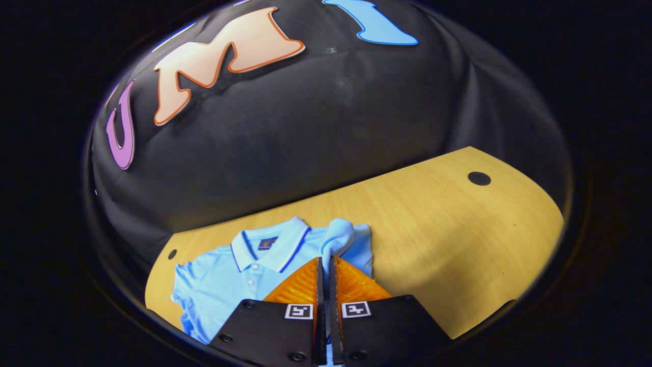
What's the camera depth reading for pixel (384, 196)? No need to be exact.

Maybe 0.29m.

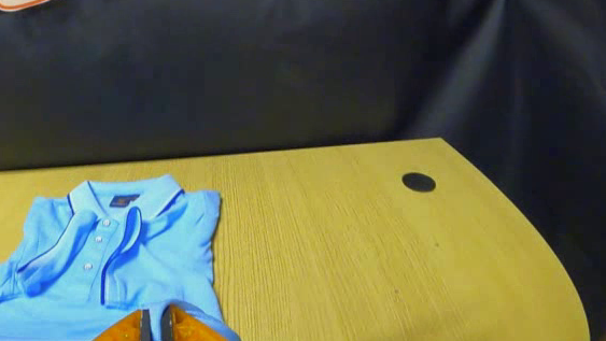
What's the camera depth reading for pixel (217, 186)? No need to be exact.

Maybe 0.48m.

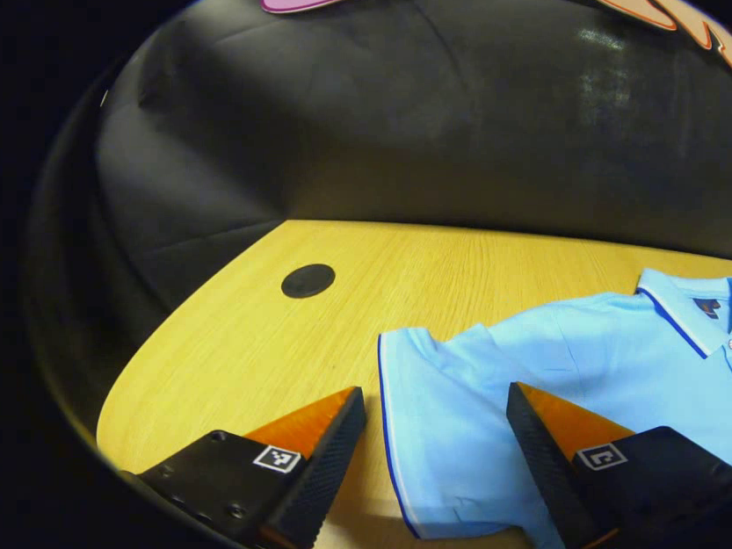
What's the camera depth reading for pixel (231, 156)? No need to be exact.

Maybe 0.34m.

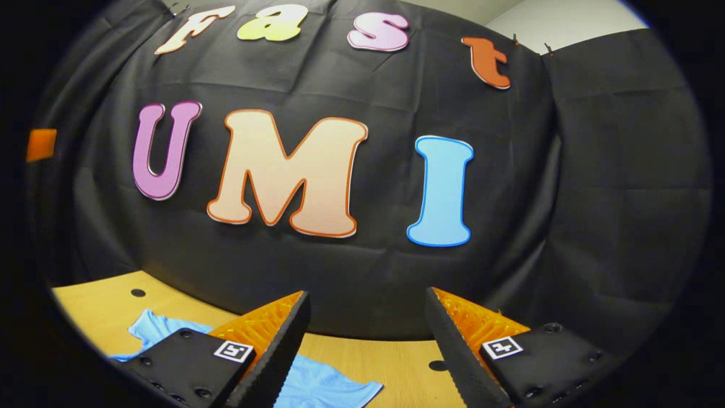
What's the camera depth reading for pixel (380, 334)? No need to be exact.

Maybe 0.53m.

